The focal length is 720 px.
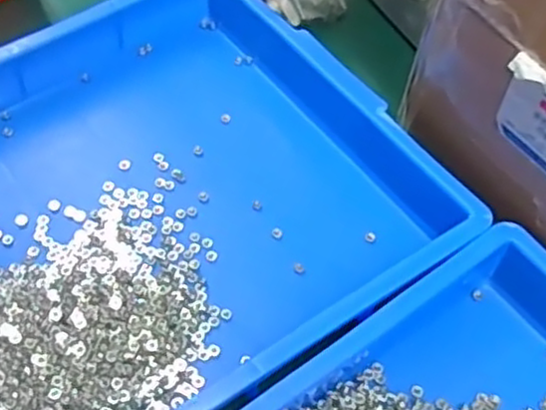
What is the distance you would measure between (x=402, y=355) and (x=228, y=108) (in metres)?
0.212

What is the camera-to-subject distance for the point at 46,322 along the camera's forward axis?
15.67 inches

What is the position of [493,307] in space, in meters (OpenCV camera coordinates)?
(0.132, 0.063, 0.442)

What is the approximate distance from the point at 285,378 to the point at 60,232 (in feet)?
0.580

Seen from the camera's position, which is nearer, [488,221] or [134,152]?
[488,221]

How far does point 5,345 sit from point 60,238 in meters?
0.079

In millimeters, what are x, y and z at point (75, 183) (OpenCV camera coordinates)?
(-131, -14, 463)

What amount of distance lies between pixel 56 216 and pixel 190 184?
0.090m

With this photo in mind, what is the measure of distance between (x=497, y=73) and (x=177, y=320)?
0.223 m

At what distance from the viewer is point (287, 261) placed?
1.467ft

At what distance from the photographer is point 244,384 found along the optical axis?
0.355 m

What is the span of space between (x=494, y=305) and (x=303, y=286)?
0.116 metres

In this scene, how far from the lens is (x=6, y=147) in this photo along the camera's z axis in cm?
48.3

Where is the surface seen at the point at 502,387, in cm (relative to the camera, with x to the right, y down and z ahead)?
(12.8, 10.4, 41.0)

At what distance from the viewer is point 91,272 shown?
42.4cm

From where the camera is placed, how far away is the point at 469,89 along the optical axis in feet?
1.406

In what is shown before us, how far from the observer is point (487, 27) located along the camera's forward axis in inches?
15.38

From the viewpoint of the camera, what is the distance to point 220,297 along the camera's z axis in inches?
16.80

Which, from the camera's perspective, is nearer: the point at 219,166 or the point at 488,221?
the point at 488,221

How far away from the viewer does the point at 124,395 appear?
1.261 ft
